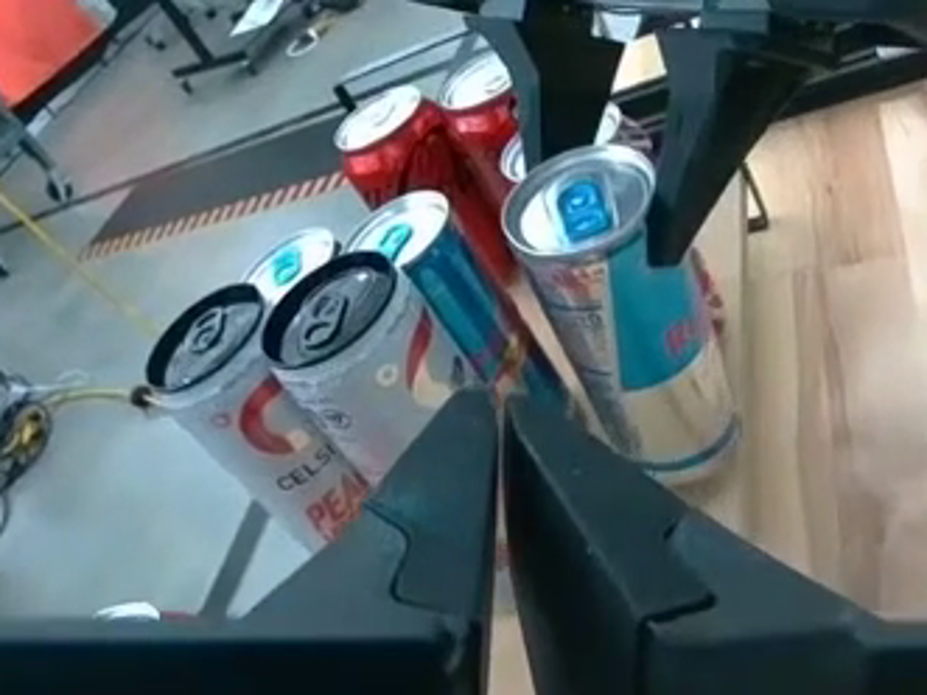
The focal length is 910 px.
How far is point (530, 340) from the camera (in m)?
0.40
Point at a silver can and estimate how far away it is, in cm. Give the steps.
Location: (359, 348)
Endpoints: (308, 409), (427, 306)
Apparent size = √((427 − 308)² + (409 − 306)²) = 157 px
Physical size ≈ 5.2 cm
Distance = focal length × physical size ÷ apparent size = 910 × 5.2 ÷ 157 = 30.1 cm
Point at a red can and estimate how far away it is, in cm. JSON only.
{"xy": [396, 147], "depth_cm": 47.8}
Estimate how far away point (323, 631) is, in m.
0.04
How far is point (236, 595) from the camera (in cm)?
180.8
